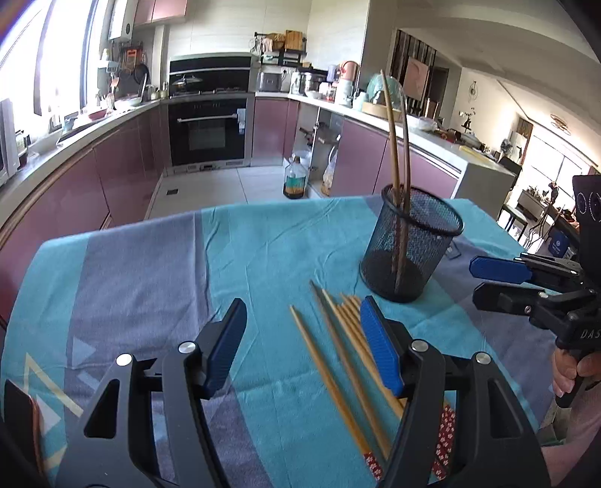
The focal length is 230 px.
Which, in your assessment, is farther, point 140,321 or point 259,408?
point 140,321

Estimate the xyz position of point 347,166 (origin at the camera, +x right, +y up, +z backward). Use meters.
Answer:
(0.257, 0.445, -1.275)

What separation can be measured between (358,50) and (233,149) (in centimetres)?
145.8

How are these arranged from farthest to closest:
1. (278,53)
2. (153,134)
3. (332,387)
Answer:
(278,53), (153,134), (332,387)

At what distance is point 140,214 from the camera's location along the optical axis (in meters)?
1.227

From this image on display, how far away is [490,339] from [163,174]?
2.439m

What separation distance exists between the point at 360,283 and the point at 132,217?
1366 millimetres

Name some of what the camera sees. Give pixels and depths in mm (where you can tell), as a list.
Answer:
- blue tablecloth [150,270]: 189 mm
- black mesh cup [411,242]
- oven [209,131]: 1843 mm
- bottle [295,179]: 1707 mm

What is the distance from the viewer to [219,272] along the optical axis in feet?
0.679

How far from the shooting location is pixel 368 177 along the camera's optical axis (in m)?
1.104

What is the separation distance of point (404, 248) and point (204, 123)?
2.173 m

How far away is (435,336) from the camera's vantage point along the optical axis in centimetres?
17.6

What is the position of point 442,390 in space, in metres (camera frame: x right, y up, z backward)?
(0.042, -0.044, -0.049)

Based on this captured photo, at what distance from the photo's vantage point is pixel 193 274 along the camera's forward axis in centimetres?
19.9

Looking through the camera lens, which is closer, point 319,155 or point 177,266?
point 177,266

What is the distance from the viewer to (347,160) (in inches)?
49.42

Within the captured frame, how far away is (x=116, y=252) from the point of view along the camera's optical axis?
19.3cm

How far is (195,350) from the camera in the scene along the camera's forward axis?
70 millimetres
